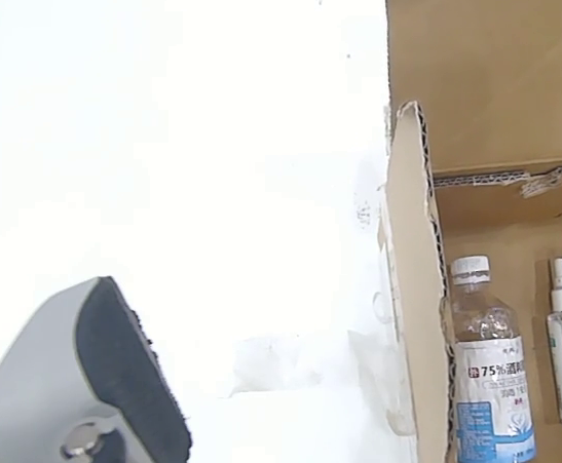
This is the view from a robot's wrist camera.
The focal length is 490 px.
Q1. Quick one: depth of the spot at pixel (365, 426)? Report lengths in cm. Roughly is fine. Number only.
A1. 39

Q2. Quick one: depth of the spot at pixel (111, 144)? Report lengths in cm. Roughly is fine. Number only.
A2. 46

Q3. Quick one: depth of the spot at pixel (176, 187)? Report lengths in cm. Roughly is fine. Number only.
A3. 45

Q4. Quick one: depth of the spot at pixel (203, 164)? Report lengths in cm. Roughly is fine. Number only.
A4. 45

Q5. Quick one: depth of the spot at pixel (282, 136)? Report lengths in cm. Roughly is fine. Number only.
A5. 44

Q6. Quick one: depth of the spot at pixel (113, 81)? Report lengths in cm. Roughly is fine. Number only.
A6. 47

